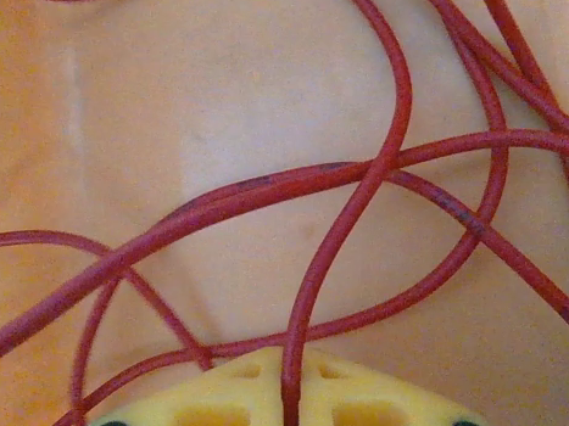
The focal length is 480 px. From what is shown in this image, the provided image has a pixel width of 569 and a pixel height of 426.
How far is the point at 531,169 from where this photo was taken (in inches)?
3.82

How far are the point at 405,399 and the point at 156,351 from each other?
0.250 ft

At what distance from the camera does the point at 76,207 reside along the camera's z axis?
0.134 metres

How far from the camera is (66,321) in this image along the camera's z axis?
132mm

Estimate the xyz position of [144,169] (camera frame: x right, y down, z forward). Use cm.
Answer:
(-3.8, -1.2, 12.8)

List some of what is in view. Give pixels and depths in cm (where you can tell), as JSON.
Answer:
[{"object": "orange tub", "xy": [140, 100], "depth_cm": 12.8}, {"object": "red cable", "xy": [403, 102]}]

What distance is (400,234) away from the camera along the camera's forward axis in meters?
0.106

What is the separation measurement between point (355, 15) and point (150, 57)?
5.6 cm

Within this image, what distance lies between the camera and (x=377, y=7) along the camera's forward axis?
0.349ft

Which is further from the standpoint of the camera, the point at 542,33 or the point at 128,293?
the point at 128,293

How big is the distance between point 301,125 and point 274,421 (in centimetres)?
6.9

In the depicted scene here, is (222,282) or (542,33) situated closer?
(542,33)

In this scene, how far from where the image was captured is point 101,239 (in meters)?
0.133

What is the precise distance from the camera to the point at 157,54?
12.7 cm

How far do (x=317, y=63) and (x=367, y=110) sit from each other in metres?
0.017

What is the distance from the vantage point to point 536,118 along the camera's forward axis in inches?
3.84

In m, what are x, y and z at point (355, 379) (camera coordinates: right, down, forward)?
(0.011, 0.026, 0.078)

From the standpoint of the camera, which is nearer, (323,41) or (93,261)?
(323,41)
